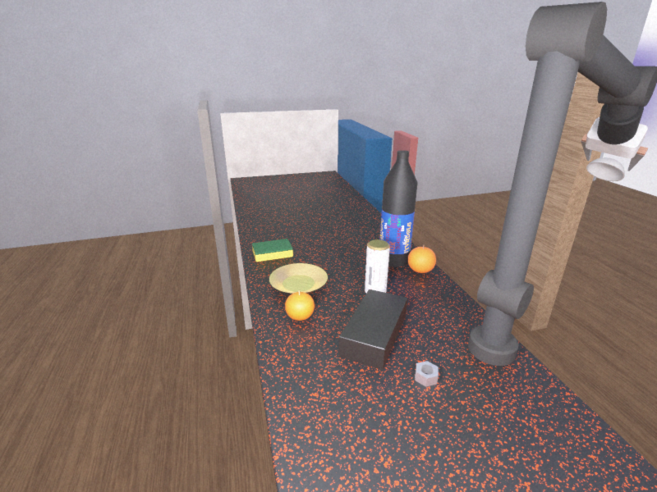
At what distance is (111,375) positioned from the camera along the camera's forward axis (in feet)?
6.323

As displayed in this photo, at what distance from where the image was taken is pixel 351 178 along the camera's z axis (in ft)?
6.647

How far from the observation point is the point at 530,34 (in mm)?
516

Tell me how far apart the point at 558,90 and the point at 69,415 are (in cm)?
211.9

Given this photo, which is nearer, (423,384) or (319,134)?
(423,384)

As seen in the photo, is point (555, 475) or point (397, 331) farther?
point (397, 331)

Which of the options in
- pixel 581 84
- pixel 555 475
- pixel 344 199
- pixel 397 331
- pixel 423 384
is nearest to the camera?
pixel 555 475

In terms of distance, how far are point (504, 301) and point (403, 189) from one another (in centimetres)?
40.2

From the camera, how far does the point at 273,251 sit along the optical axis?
1.103m

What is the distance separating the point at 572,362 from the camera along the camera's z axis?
6.610ft

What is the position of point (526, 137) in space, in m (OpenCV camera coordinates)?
(0.294, -0.162, 0.575)

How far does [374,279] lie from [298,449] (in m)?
0.436

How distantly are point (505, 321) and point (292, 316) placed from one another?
42.1 cm

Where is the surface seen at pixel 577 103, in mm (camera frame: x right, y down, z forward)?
(1148, -657, 1780)

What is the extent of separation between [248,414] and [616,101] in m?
1.687

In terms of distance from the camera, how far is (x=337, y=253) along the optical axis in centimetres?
114.9

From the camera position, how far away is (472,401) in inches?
25.92

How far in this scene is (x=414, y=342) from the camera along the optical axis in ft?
2.605

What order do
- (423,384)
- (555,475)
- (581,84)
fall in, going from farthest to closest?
(581,84) > (423,384) > (555,475)

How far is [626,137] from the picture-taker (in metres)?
0.799

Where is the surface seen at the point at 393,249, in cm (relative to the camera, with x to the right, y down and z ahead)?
(17.8, 1.0, 105.4)

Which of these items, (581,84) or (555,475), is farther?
(581,84)

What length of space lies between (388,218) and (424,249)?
0.420 feet
